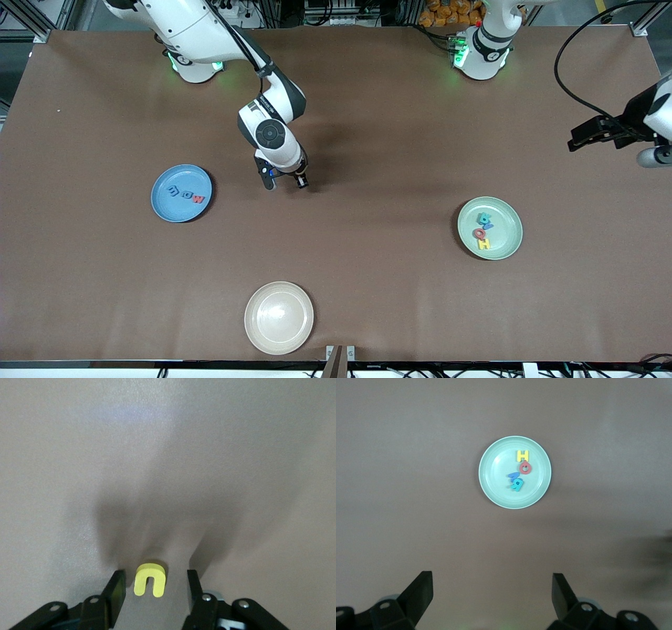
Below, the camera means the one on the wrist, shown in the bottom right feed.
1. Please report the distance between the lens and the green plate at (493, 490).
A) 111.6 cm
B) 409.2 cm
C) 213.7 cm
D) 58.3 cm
D
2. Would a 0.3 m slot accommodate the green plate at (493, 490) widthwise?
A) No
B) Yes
B
